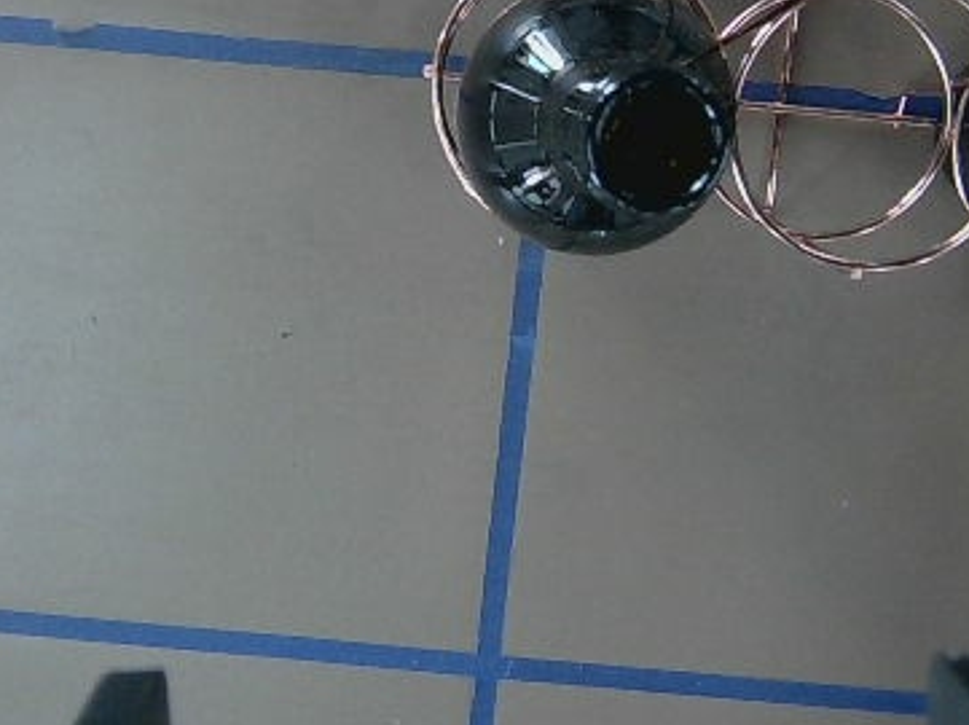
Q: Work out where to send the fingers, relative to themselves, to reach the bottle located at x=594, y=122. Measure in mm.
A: right by 14 mm, up by 72 mm, forward by 67 mm
